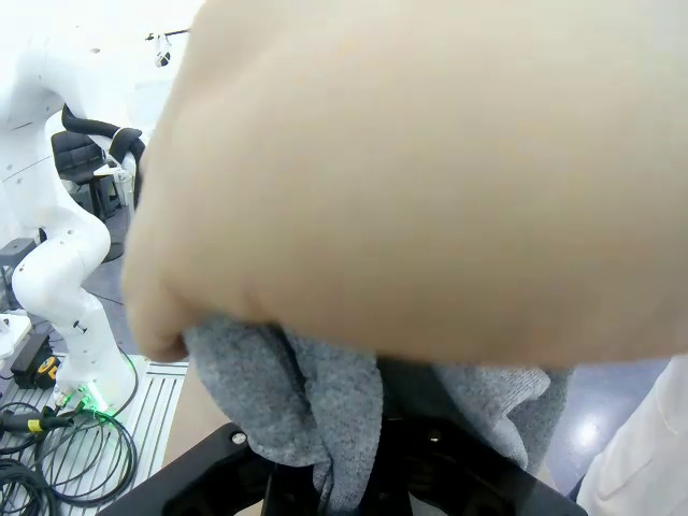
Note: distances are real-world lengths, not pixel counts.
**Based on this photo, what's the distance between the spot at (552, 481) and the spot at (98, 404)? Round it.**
It's about 86 cm.

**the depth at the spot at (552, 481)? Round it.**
48 cm from the camera.

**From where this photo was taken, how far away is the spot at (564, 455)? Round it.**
That's 141 cm.

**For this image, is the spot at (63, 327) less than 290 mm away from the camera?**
no

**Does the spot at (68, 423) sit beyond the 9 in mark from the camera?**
yes

